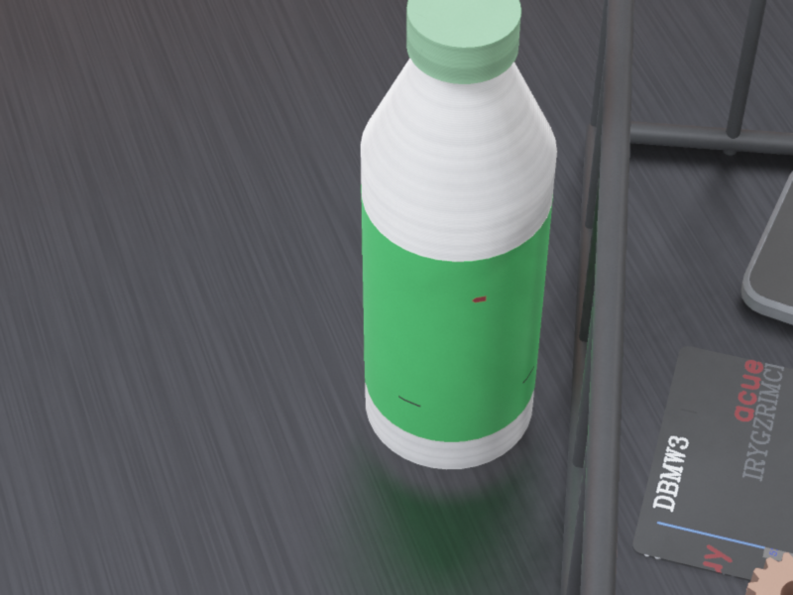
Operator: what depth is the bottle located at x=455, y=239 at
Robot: ~521 millimeters.
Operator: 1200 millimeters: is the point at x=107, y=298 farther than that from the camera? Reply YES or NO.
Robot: NO.
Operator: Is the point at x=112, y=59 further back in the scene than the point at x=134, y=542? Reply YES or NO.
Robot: YES.
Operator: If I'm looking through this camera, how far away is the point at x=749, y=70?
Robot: ~665 millimeters.
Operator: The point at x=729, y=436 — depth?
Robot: ~613 millimeters.
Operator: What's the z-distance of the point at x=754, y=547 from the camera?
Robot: ~586 millimeters.
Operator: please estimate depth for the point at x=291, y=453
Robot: ~610 millimeters.
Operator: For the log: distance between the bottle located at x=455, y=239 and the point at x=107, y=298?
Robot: ~177 millimeters.
